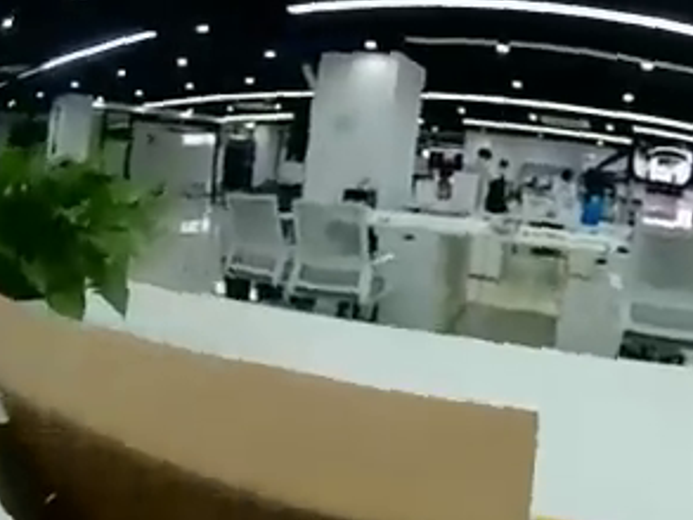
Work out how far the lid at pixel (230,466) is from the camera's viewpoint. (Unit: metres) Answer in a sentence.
I'd say 0.14 metres.
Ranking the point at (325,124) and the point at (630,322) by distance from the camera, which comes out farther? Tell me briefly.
Looks like the point at (325,124).
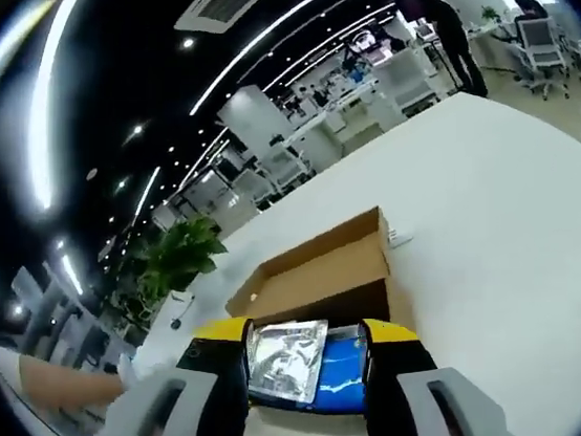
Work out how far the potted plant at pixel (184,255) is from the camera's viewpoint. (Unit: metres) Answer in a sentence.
I'd say 0.67 metres.
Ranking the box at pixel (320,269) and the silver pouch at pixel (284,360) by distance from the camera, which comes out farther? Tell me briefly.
Looks like the box.
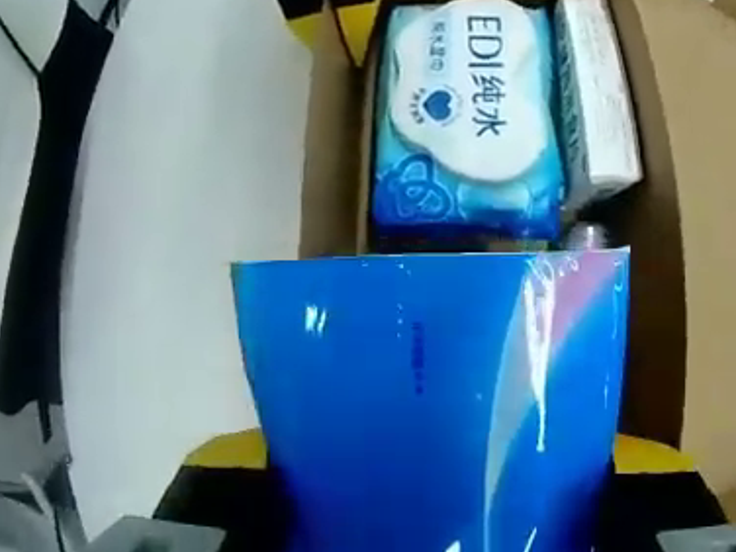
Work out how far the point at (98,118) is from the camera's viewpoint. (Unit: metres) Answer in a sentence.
I'd say 0.31 metres.
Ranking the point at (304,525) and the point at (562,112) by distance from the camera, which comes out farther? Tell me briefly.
Looks like the point at (562,112).
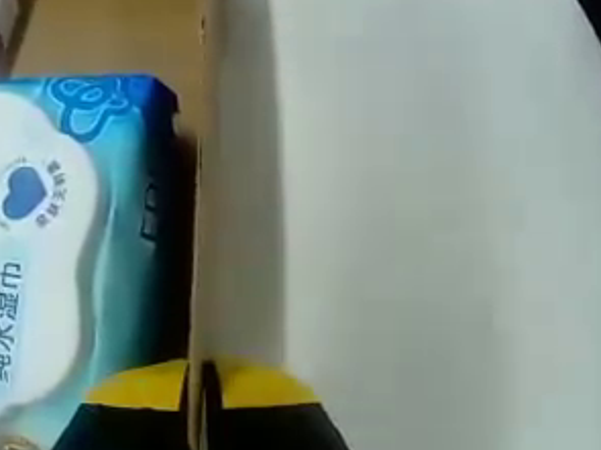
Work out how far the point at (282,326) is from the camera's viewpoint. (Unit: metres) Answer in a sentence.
I'd say 0.16 metres.
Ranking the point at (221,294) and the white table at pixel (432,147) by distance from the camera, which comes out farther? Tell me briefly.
Looks like the white table at pixel (432,147).
